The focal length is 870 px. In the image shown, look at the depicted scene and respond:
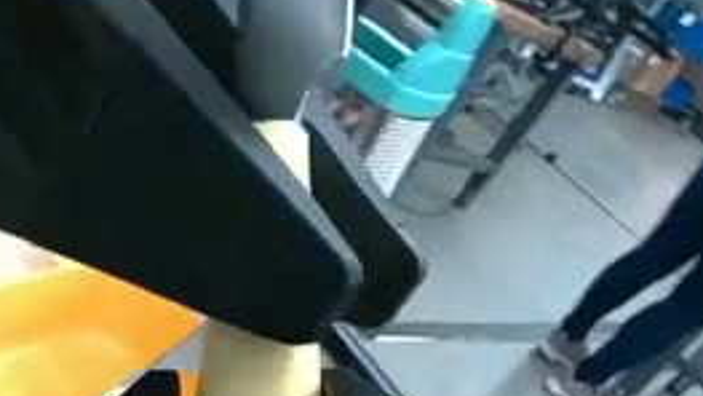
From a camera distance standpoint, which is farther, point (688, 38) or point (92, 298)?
point (688, 38)

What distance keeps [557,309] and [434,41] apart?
321.6cm

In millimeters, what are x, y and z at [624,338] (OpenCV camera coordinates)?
(807, 431, 2805)

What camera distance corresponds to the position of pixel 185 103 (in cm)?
9.8

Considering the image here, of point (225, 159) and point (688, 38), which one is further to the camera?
point (688, 38)

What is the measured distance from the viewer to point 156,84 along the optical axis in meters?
0.097

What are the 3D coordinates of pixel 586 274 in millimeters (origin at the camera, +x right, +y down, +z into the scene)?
(1016, 347, 4104)

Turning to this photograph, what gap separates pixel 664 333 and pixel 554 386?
0.390 metres

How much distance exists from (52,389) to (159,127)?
0.365m

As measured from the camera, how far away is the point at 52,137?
0.099 meters

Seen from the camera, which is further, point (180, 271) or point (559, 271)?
point (559, 271)

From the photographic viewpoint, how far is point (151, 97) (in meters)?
0.097

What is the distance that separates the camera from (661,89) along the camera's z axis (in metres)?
5.248

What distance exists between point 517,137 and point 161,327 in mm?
3797

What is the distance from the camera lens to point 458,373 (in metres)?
2.648

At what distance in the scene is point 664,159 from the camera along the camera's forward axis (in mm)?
5368

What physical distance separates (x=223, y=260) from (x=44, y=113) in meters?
0.027

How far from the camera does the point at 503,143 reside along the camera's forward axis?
13.568 ft

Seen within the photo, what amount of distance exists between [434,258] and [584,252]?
1.306 m

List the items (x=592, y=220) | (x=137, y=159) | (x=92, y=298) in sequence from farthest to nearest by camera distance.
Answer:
(x=592, y=220), (x=92, y=298), (x=137, y=159)

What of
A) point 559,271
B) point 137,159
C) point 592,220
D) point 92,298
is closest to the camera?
point 137,159

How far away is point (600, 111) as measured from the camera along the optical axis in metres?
5.465

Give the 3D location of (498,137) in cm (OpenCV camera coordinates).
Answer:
(64.4, -26.6, 421.1)
